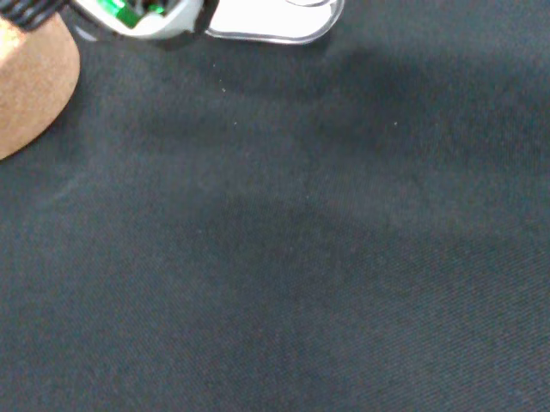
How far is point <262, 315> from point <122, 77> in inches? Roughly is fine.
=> Roughly 4 inches
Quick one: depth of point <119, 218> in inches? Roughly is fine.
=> Roughly 6 inches
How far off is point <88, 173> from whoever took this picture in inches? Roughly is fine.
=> Roughly 7 inches
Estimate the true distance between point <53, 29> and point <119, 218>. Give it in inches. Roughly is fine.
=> Roughly 3 inches
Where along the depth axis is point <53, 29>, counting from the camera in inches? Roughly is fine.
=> Roughly 7 inches
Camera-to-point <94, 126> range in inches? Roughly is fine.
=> Roughly 7 inches
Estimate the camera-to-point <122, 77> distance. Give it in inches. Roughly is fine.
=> Roughly 7 inches
